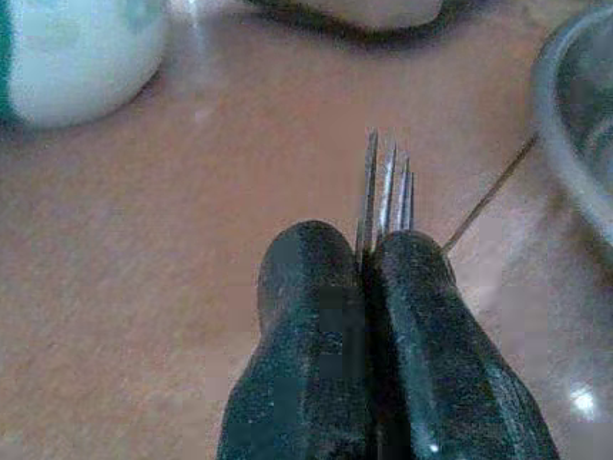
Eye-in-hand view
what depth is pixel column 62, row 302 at Approx. 13.4cm.
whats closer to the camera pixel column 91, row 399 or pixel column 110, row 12 Pixel column 91, row 399.
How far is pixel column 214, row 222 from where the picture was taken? Approx. 14.8cm.
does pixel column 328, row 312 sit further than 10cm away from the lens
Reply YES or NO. NO.
